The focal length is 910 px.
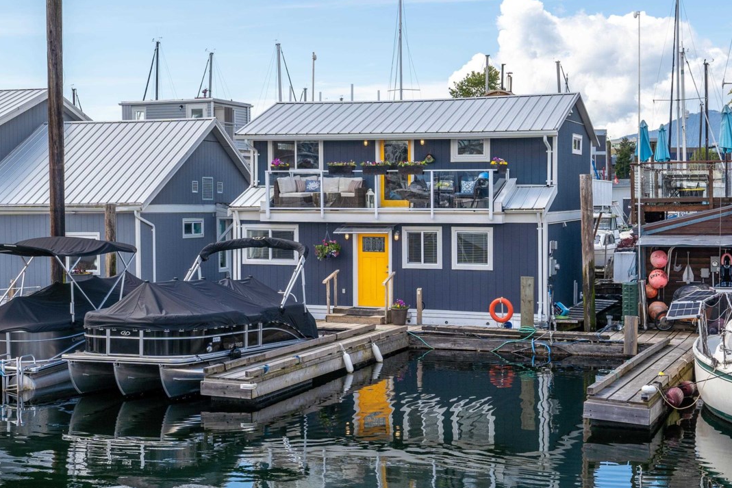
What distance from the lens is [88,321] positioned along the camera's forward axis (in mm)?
18083

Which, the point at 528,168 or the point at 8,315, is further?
the point at 528,168

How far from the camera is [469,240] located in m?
24.5

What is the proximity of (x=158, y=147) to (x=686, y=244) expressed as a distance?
17.4 meters

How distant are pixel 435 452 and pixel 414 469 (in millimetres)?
961

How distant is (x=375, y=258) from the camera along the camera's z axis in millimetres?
25537

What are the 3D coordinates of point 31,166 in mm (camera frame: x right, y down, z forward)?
(-11340, -2621, 30752)

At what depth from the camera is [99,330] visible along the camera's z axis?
18.2m

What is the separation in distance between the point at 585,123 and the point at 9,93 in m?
21.2

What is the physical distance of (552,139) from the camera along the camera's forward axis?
24.9 metres

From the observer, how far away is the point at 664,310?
76.3 feet

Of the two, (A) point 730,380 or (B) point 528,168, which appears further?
(B) point 528,168

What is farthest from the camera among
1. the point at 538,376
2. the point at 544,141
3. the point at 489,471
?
the point at 544,141

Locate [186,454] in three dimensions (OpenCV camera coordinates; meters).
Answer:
(-2.87, 3.38, 14.60)

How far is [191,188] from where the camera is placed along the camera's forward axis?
3036 cm

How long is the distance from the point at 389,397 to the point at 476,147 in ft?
31.7

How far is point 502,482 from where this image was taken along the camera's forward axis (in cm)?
1298

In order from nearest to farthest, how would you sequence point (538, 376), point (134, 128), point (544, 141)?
point (538, 376), point (544, 141), point (134, 128)

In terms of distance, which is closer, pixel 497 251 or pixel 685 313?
pixel 685 313

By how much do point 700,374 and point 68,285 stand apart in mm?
13584

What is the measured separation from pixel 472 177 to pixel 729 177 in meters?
7.04

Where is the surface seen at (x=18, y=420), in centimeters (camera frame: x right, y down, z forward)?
(-643, 327, 1686)

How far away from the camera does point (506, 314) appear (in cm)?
2378
